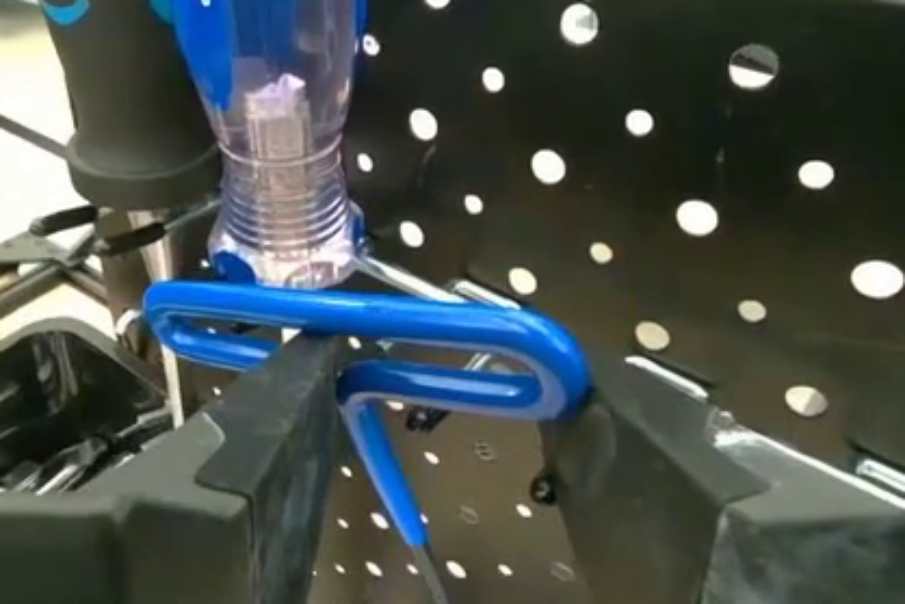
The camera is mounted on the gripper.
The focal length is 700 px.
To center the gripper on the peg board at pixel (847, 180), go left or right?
right
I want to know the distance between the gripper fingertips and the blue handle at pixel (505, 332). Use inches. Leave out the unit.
1.1
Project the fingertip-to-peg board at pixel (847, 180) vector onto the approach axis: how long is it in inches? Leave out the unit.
1.0
